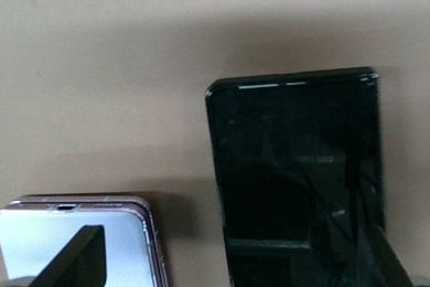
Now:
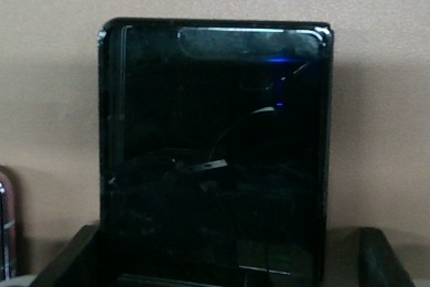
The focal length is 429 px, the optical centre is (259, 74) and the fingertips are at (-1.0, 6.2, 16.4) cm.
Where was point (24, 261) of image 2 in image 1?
[167, 251]
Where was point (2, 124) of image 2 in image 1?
[140, 163]
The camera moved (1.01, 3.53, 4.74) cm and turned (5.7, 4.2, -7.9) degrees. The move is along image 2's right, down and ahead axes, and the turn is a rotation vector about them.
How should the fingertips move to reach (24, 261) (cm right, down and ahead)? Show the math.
Same point in image 1: (167, 251)
Lens distortion: small
Without the rotation = (167, 251) rotated by (-5.7, -4.2, 7.9) degrees = (100, 290)
Shift in x = 100 - 24 = 76 px
Pixels from centre = 100 - 259 = -159 px
Depth = (focal length * move right - pixels from centre * move ahead) / shift = (429 * 1.01 - (-159) * 4.74) / 76 = (433.29 - (-753.66)) / 76 = 1186.95 / 76 = 15.6 cm
Right of the camera = (x - centre x) * depth / focal length = (24 - 259) * 15.6 / 429 = -8.5 cm
Down from the camera = (y - centre y) * depth / focal length = (261 - 74) * 15.6 / 429 = 6.8 cm
From the fingertips = (right, down, depth) - fingertips = (-8.5, 6.8, 15.6) - (-1.0, 6.2, 16.4) = (-7.5, 0.6, -0.8) cm
Would the fingertips close on that exact spot? no
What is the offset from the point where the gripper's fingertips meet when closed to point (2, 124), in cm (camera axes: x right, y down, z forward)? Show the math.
Same point in image 1: (140, 163)
Lens distortion: small
Without the rotation = (140, 163) rotated by (-5.7, -4.2, 7.9) degrees = (87, 191)
Shift in x = 87 - 2 = 85 px
Pixels from centre = 87 - 259 = -172 px
Depth = (focal length * move right - pixels from centre * move ahead) / shift = (429 * 1.01 - (-172) * 4.74) / 85 = (433.29 - (-815.28)) / 85 = 1248.57 / 85 = 14.7 cm
Right of the camera = (x - centre x) * depth / focal length = (2 - 259) * 14.7 / 429 = -8.8 cm
Down from the camera = (y - centre y) * depth / focal length = (124 - 74) * 14.7 / 429 = 1.7 cm
From the fingertips = (right, down, depth) - fingertips = (-8.8, 1.7, 14.7) - (-1.0, 6.2, 16.4) = (-7.8, -4.5, -1.7) cm
Would the fingertips close on that exact spot? no
